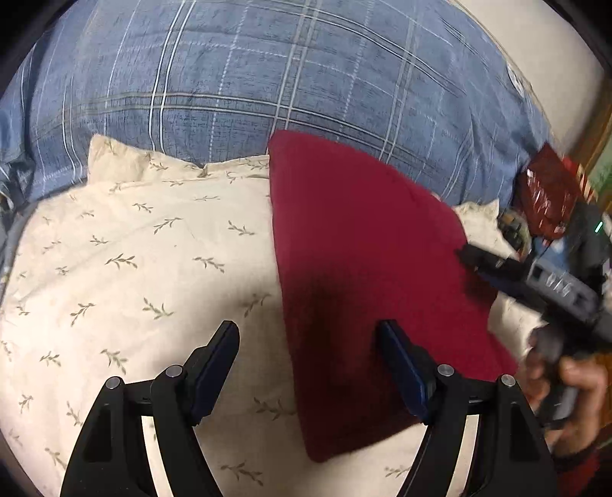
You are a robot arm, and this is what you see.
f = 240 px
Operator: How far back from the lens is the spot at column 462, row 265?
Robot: ~16.2 centimeters
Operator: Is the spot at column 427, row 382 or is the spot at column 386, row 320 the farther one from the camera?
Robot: the spot at column 386, row 320
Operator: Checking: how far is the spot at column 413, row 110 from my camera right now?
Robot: ~27.0 centimeters
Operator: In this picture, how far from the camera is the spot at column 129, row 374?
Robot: ~9.7 centimeters
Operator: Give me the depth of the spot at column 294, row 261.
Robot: ~14.0 centimeters
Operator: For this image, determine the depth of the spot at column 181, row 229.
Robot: ~17.5 centimeters
